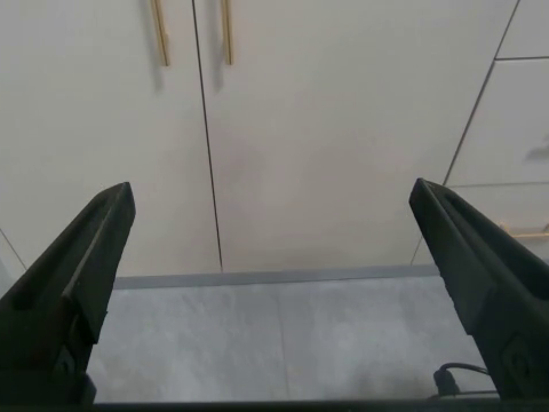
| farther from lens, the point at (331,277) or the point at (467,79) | the point at (331,277) |
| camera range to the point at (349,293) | 0.85m |
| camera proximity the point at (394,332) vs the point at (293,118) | the point at (293,118) |
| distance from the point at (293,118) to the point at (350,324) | 0.47m |
